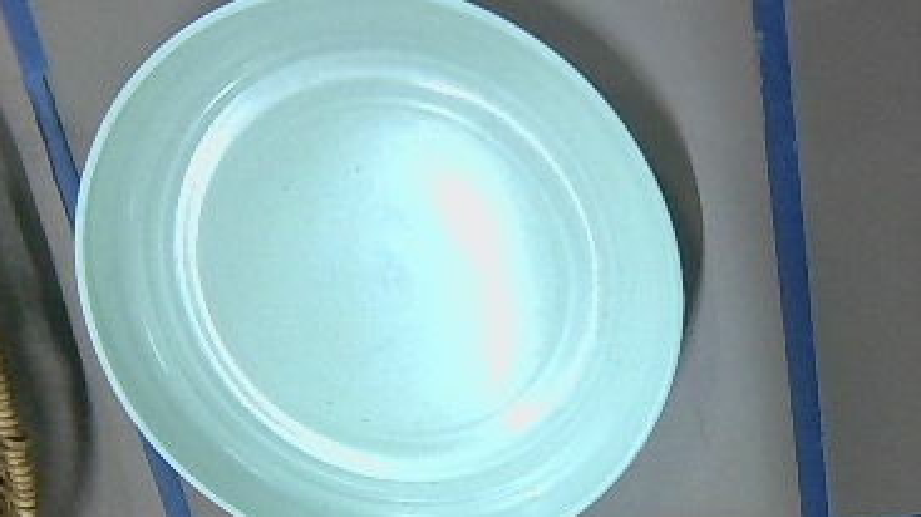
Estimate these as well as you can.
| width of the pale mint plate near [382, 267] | 19.5 cm |
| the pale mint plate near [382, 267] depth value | 39.1 cm |
